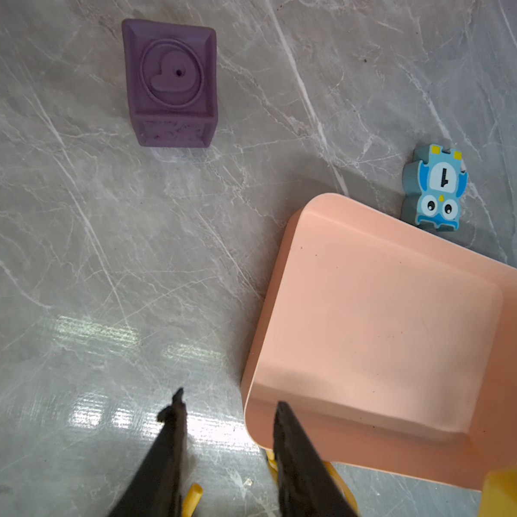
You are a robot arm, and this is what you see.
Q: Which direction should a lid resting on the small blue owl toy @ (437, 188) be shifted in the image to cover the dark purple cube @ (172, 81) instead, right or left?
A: left
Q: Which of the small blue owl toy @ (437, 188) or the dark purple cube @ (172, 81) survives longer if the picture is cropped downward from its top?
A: the small blue owl toy
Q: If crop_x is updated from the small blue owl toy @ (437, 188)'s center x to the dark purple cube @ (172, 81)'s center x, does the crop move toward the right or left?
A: left
